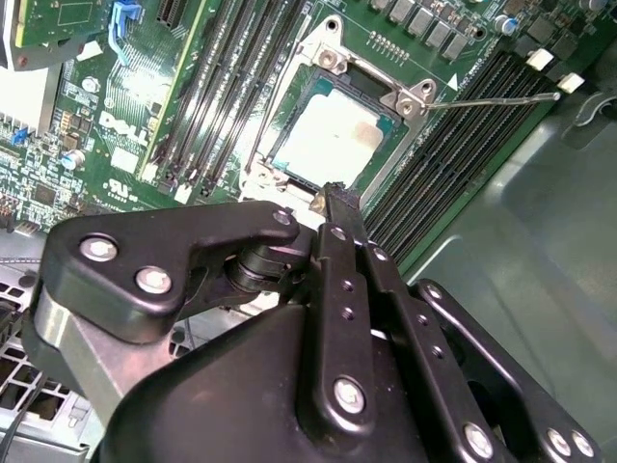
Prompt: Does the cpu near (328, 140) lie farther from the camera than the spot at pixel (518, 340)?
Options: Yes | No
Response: Yes

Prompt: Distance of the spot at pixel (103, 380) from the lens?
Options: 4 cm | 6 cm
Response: 6 cm

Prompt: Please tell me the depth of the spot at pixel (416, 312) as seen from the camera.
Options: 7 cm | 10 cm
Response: 10 cm

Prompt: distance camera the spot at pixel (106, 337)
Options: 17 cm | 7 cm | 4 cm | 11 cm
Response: 7 cm

